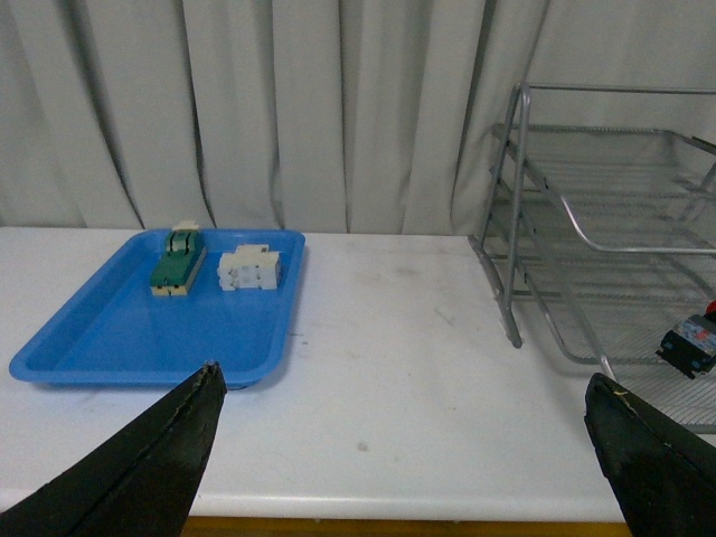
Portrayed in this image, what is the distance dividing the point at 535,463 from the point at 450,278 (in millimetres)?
306

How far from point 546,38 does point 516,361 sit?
42.8 cm

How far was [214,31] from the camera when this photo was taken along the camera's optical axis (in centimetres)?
58.3

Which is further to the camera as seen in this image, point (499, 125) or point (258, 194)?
point (258, 194)

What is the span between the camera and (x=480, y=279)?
643 mm

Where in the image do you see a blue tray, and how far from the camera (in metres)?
(111,335), 0.533 metres

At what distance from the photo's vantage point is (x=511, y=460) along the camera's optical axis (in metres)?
0.39

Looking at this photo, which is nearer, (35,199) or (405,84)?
(405,84)

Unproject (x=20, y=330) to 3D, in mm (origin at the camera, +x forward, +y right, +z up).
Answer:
(541, -412, -68)

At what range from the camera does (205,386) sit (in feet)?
0.29

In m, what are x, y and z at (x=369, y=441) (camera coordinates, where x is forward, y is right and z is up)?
(0.405, 0.011, -0.151)

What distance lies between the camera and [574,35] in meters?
0.59

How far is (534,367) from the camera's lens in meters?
0.49

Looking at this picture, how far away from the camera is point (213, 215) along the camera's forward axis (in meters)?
0.74

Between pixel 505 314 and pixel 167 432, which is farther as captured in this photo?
pixel 505 314

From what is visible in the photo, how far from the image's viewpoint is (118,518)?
65mm

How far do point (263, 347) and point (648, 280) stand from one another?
1.759 feet

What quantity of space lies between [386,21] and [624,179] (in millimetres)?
423
